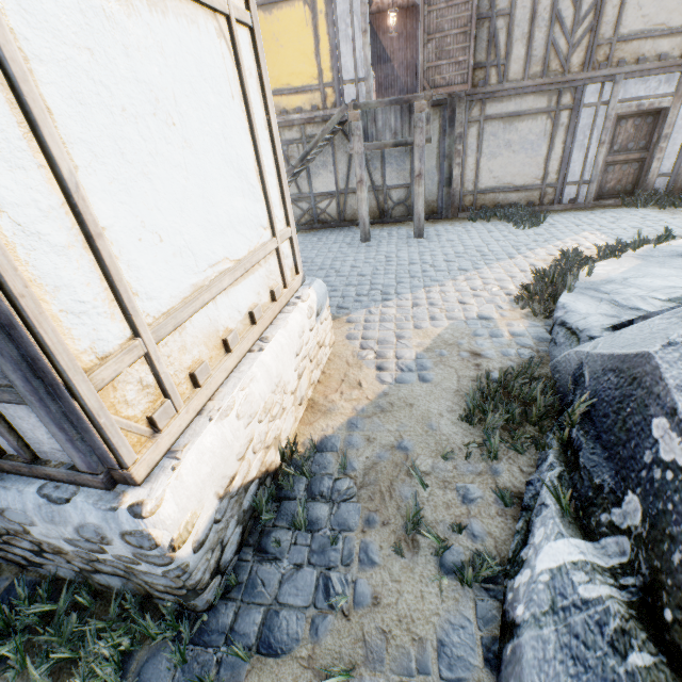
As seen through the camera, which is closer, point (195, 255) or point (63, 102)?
point (63, 102)

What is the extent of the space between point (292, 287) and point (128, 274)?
2177mm

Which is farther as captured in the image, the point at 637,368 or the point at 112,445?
the point at 637,368

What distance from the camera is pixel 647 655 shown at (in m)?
1.65

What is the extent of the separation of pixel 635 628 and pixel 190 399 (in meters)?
2.81

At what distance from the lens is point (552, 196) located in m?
9.52

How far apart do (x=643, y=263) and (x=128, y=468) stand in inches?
276

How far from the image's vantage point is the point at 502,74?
830 cm

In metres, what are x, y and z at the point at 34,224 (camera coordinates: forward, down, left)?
(1.42, -0.48, 1.27)

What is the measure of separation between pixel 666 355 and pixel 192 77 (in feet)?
12.0

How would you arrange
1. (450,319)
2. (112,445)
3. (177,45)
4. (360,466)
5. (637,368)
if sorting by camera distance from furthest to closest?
(450,319) → (360,466) → (637,368) → (177,45) → (112,445)

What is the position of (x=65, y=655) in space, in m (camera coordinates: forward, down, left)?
(2.02, 1.87, 1.63)

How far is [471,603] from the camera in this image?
2107 millimetres

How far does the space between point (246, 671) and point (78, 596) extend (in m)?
1.38

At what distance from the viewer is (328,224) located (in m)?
10.7

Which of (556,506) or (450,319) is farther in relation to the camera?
(450,319)

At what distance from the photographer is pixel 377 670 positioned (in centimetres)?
190

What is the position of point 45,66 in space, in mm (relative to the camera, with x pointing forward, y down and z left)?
(1438, -1158, 1247)

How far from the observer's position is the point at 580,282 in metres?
4.93

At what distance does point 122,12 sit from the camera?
178 centimetres

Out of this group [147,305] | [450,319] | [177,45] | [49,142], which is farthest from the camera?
[450,319]

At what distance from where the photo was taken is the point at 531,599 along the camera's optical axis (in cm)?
190

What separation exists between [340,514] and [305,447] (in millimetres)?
786
